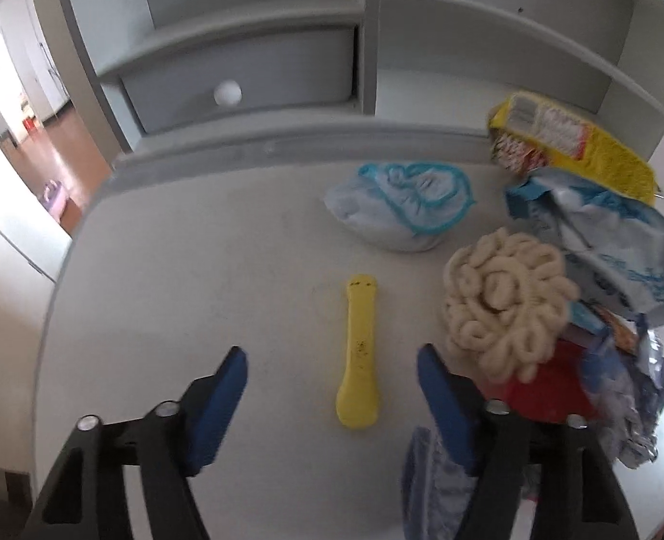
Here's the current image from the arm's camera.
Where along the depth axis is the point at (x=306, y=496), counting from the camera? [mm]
The depth is 105 mm.

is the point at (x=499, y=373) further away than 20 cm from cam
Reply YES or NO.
NO

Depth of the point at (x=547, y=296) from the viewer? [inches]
About 3.9 in.

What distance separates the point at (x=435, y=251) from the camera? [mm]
Maybe 170 mm.

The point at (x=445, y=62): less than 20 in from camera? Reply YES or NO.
YES

